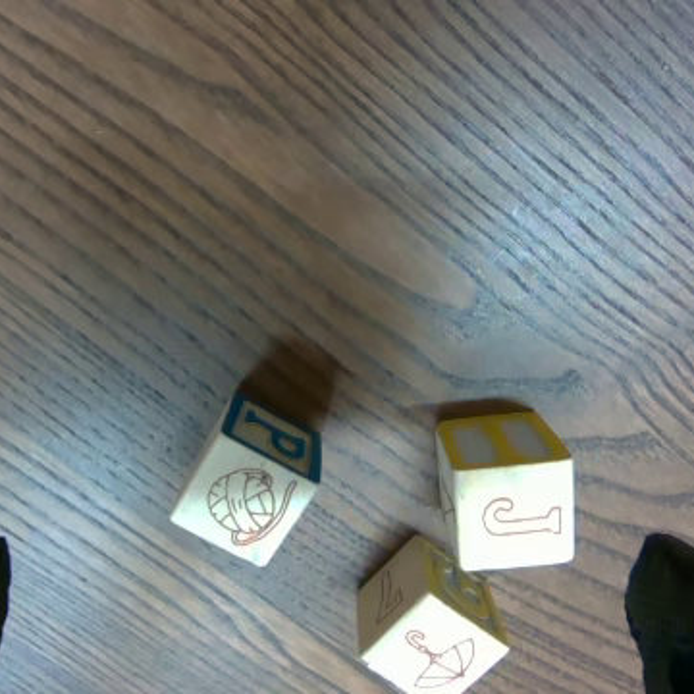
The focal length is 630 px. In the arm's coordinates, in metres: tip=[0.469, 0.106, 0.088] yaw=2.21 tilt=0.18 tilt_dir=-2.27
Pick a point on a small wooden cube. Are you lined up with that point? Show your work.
Small wooden cube: pixel (434, 642)
Where the gripper would land: (303, 375)
Error right in the picture ≈ 0.038 m
Error up in the picture ≈ -0.068 m
Picture right, in the arm's axes = (cos(yaw), sin(yaw)) = (cos(2.21), sin(2.21)) = (-0.597, 0.803)
Picture up, in the arm's axes = (-sin(yaw), cos(yaw)) = (-0.803, -0.597)
Move = error right × picture right + error up × picture up = 0.038 × (-0.597, 0.803) + (-0.068) × (-0.803, -0.597) = (0.032, 0.071) m
Goal = tip + move = (0.469, 0.106) + (0.032, 0.071) = (0.501, 0.177) m
Distance to move = √(0.032² + 0.071²) = 0.078 m
Lined up (within 0.02 m)? 0.078 ≥ 0.02, so no
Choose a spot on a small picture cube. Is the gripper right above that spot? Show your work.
Small picture cube: pixel (255, 480)
Where the gripper would land: (303, 375)
Error right in the picture ≈ -0.012 m
Error up in the picture ≈ -0.019 m
Picture right, in the arm's axes = (cos(yaw), sin(yaw)) = (cos(2.21), sin(2.21)) = (-0.597, 0.803)
Picture up, in the arm's axes = (-sin(yaw), cos(yaw)) = (-0.803, -0.597)
Move = error right × picture right + error up × picture up = -0.012 × (-0.597, 0.803) + (-0.019) × (-0.803, -0.597) = (0.022, 0.002) m
Goal = tip + move = (0.469, 0.106) + (0.022, 0.002) = (0.491, 0.108) m
Distance to move = √(0.022² + 0.002²) = 0.022 m
Lined up (within 0.02 m)? 0.022 ≥ 0.02, so no
